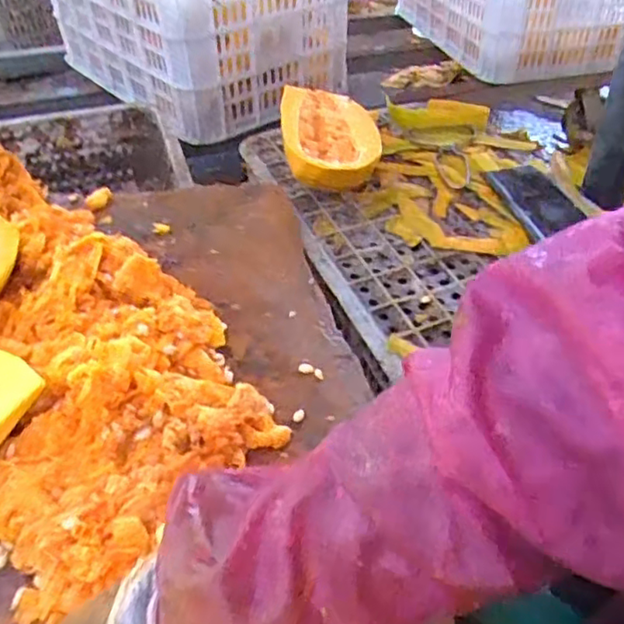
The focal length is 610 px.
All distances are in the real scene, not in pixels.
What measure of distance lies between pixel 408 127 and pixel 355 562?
680 millimetres

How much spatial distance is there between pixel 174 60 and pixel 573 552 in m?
0.853

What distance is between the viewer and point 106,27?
100.7 cm

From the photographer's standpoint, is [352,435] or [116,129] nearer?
[352,435]

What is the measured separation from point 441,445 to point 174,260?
1.478ft

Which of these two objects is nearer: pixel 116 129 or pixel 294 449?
pixel 294 449

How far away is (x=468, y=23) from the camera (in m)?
1.086

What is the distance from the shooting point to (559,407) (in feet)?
0.678

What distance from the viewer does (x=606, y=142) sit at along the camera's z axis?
26.77 inches

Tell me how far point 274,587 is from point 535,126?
1.361 metres

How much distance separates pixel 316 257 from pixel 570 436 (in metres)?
0.461

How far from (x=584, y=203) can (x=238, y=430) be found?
506 mm

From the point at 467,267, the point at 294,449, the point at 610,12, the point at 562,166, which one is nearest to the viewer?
the point at 294,449

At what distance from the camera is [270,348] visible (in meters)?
0.528

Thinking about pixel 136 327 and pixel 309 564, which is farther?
pixel 136 327

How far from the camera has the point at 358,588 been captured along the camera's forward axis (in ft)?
0.800

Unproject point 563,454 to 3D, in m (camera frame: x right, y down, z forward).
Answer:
(0.087, 0.049, 0.211)

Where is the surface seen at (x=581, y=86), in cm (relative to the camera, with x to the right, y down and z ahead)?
(56.2, -46.9, 120.3)

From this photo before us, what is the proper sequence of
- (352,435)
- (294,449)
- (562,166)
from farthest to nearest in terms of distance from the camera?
(562,166) > (294,449) > (352,435)

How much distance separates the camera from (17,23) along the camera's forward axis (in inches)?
59.37

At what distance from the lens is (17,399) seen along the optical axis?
1.389 ft

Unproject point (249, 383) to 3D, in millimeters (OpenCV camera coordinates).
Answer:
(-49, 55, 499)

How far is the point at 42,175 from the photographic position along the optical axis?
3.088 ft
